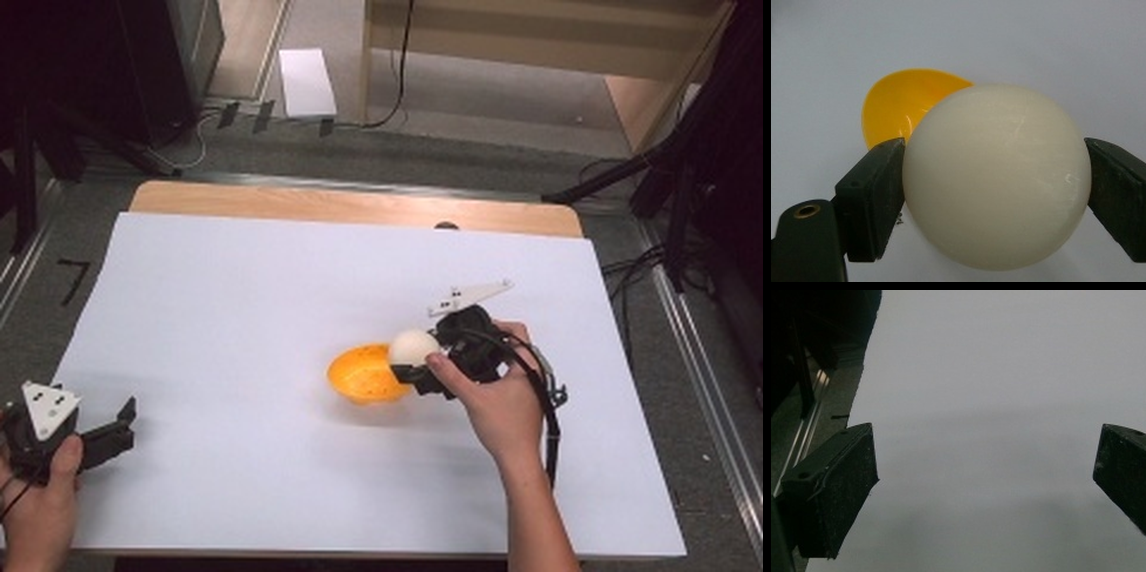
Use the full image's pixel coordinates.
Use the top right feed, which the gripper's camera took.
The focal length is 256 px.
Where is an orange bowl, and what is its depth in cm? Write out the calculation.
Location: (901, 106)
Edges: (863, 135), (939, 70)
Size in the image = √((939 − 863)² + (135 − 70)²) = 100 px
Actual size ≈ 6.3 cm
Distance from the camera = focal length × actual size ÷ size in the image = 256 × 6.3 ÷ 100 = 16.1 cm
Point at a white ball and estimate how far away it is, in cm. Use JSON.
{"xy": [996, 176], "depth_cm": 8.1}
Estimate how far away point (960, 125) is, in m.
0.086
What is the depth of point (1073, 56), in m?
0.218
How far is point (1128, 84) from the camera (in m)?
0.201
